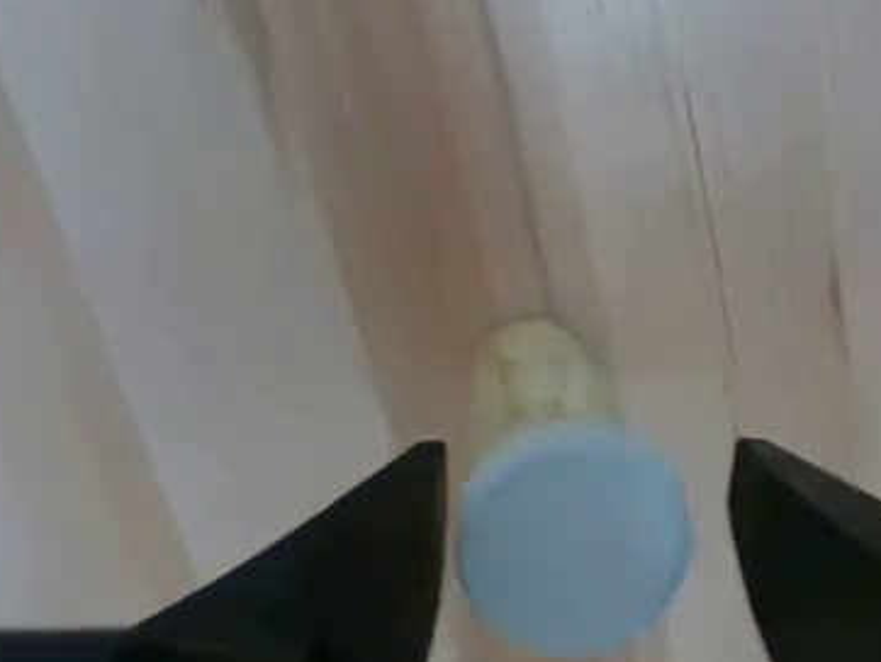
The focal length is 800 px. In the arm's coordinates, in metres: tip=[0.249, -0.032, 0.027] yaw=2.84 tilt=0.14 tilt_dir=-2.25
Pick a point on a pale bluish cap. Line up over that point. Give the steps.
Pale bluish cap: at (575, 534)
Where the gripper would land: (595, 477)
Error right in the image ≈ -0.005 m
Error up in the image ≈ 0.003 m
Image right, in the arm's axes = (cos(yaw), sin(yaw)) = (cos(2.84), sin(2.84)) = (-0.955, 0.297)
Image up, in the arm's axes = (-sin(yaw), cos(yaw)) = (-0.297, -0.955)
Move = error right · image right + error up · image up = -0.005 · (-0.955, 0.297) + 0.003 · (-0.297, -0.955) = (0.004, -0.004) m
Target = tip + move = (0.249, -0.032) + (0.004, -0.004) = (0.253, -0.036) m
Distance to move = √(0.004² + (-0.004)²) = 0.006 m
Lined up already (within 0.02 m)? 0.006 < 0.02, so yes
